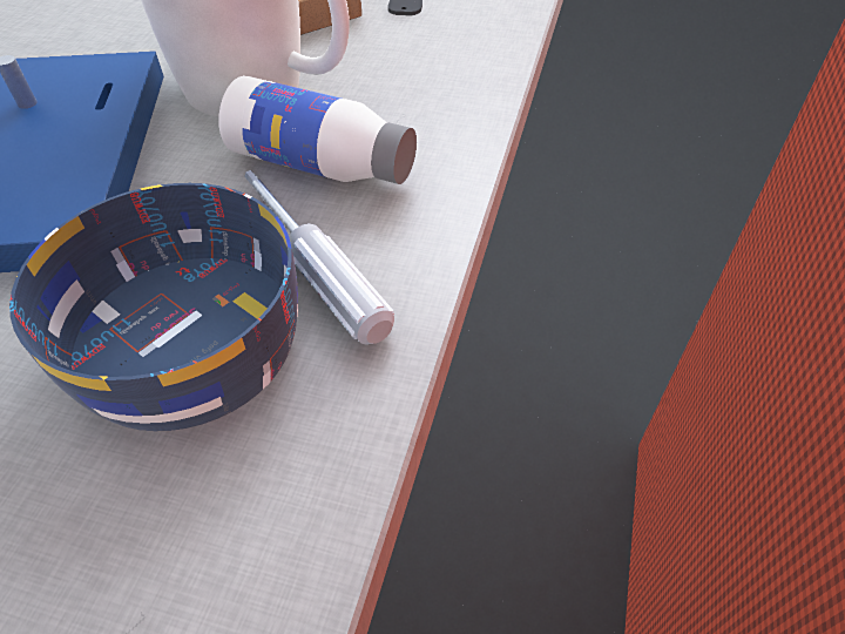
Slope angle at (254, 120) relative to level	55 deg
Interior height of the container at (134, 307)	4.2 centimetres
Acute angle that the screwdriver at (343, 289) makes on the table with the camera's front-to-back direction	34 deg
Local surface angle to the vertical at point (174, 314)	90 deg
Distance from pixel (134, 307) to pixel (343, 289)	10.1 centimetres
